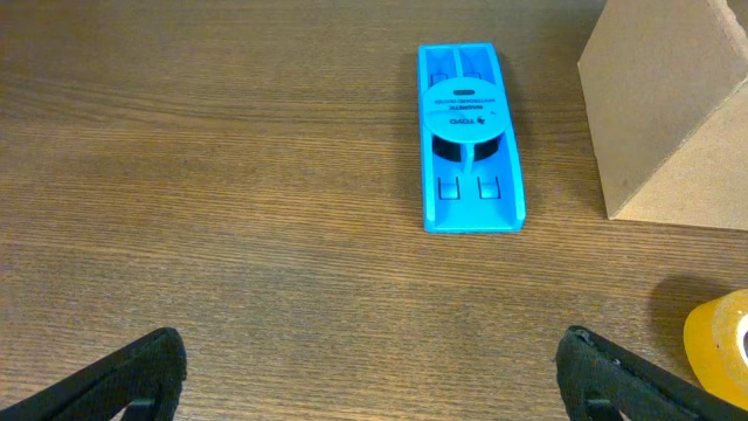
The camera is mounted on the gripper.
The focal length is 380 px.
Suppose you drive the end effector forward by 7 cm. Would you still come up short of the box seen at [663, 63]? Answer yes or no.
Yes.

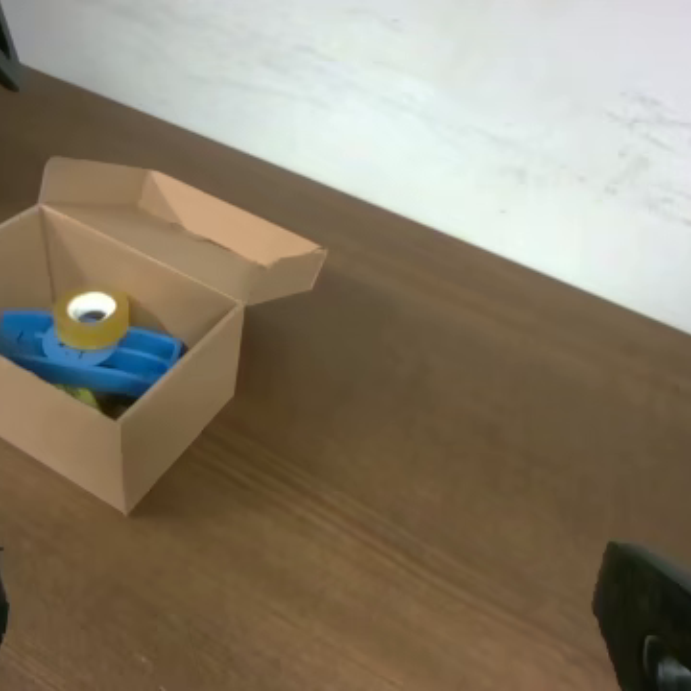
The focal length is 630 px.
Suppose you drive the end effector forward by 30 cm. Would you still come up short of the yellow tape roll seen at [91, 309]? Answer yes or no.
Yes.

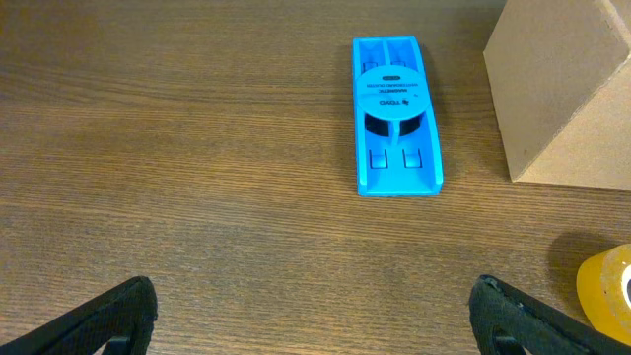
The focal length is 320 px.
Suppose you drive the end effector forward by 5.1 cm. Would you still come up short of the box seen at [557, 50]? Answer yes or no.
Yes.

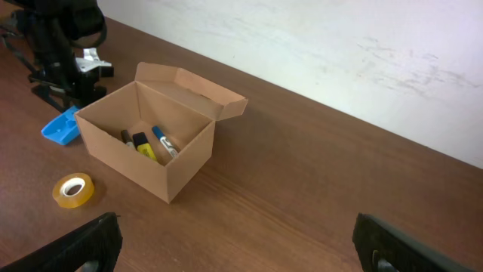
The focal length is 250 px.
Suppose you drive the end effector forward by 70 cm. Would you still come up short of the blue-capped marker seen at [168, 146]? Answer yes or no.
No.

